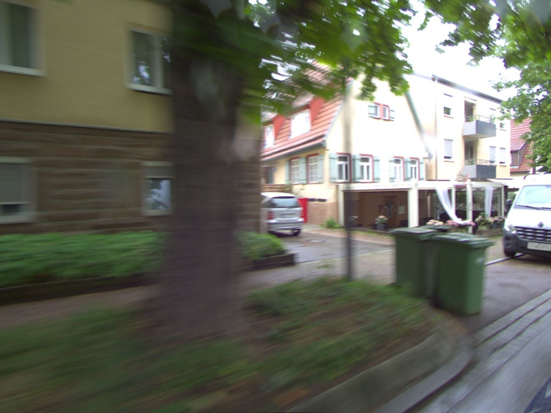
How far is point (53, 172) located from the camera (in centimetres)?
682

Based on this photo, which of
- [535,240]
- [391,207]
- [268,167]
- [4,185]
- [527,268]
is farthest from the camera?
[268,167]

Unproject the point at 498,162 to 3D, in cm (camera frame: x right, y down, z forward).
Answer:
(1755, -332, 2598)

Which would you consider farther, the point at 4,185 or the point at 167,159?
the point at 167,159

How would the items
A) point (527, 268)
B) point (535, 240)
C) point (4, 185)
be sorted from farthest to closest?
point (535, 240)
point (527, 268)
point (4, 185)

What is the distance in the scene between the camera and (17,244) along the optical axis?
5.52 m

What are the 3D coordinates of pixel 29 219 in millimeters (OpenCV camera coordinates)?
(-4726, 241, 6819)

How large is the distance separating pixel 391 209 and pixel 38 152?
1533 centimetres

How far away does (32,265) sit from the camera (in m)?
4.98

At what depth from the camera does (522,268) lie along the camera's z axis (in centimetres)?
775

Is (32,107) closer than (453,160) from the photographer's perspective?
Yes

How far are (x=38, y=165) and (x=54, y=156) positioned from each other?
12.0 inches

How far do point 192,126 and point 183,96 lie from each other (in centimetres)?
23

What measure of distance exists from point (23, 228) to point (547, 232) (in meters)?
11.8

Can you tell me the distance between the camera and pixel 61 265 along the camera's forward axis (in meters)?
5.15

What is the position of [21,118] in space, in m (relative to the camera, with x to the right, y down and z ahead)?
(-4.68, -1.56, 6.53)

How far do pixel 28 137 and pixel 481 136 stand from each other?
86.9 feet

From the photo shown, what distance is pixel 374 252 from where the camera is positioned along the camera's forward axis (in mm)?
9427

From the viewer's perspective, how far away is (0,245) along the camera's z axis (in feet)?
18.2

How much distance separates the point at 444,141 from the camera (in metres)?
21.3

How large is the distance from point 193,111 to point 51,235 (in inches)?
195

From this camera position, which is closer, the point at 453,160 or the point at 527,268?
the point at 527,268

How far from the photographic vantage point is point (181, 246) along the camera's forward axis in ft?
20.9
